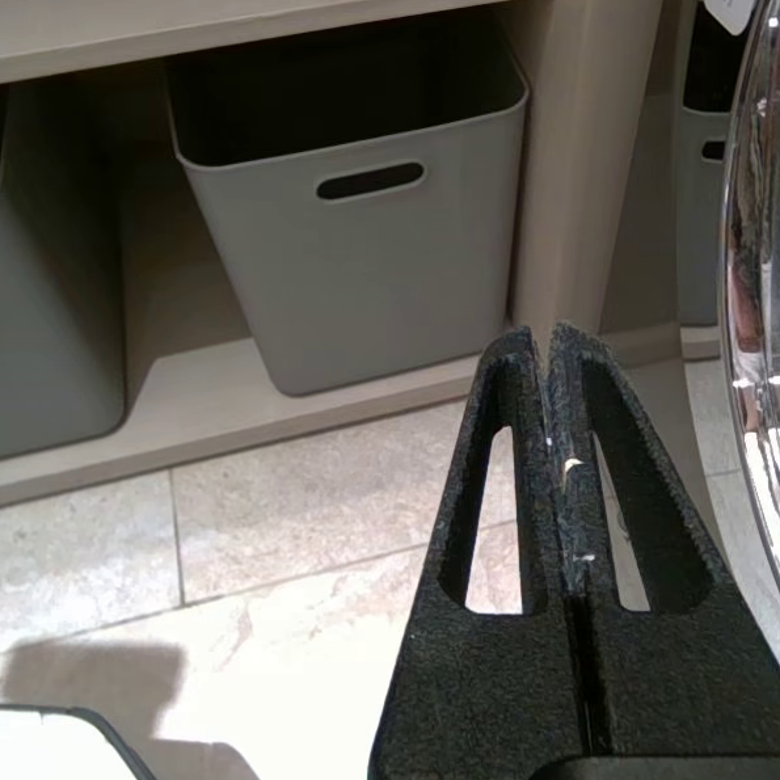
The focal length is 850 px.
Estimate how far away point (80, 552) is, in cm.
75.0
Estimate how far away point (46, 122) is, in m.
0.702
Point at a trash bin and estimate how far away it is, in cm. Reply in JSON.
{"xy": [310, 177], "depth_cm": 58.4}
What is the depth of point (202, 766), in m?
0.654
